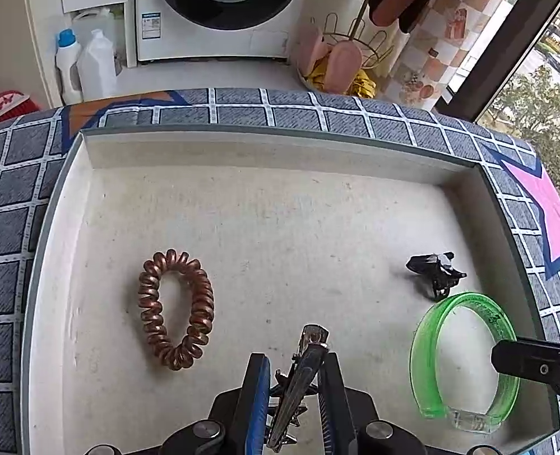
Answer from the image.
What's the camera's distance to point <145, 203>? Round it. 20 centimeters
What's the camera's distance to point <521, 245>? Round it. 26 centimeters
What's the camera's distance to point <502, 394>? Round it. 15 centimeters
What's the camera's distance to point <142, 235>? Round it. 19 centimeters
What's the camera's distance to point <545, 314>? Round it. 22 centimeters
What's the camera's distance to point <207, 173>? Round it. 22 centimeters
